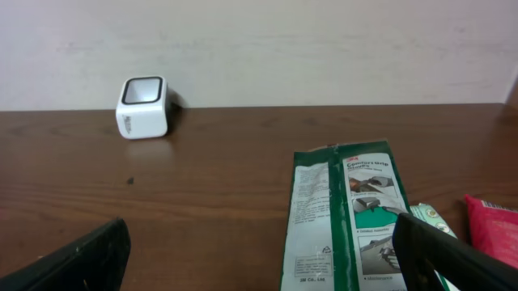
Prompt: How far ahead of the fingertips is the red plastic snack packet, measured along the gripper's pointing direction in mm?
Response: 139 millimeters

Prompt: Could you work out how far sideways the hand must move to line up with the red plastic snack packet in mm?
Response: Right 241 millimeters

